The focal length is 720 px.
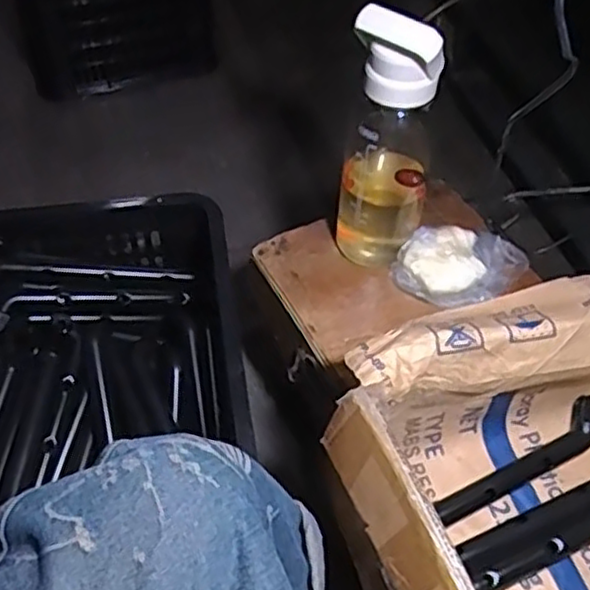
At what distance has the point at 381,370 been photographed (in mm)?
568

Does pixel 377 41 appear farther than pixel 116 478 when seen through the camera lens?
Yes

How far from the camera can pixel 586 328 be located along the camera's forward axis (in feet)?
1.976

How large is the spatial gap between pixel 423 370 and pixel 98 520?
289mm

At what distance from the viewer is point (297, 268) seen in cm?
78.7

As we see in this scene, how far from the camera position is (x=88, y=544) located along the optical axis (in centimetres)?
39.4

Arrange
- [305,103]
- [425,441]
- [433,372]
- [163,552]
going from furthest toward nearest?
[305,103] → [425,441] → [433,372] → [163,552]

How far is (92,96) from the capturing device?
51.41 inches

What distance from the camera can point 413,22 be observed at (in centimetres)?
59.8

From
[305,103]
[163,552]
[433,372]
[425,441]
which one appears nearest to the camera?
[163,552]

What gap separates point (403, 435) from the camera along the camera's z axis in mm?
653

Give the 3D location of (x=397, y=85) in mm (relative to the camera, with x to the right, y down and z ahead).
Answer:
(90, -183, 629)

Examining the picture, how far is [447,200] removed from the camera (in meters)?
0.892

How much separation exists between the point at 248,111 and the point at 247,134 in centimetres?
4.4

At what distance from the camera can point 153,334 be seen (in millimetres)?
783

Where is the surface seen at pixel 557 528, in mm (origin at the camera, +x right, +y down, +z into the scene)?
(222, 197, 618)

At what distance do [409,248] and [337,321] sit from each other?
0.111m

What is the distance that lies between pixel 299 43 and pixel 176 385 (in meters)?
0.992

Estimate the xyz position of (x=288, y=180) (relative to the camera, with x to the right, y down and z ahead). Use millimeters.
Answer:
(-12, -202, 1260)

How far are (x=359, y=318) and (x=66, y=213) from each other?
1.092ft

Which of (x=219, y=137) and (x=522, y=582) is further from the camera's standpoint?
(x=219, y=137)

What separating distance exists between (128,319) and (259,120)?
2.037ft

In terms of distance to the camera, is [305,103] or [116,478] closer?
[116,478]
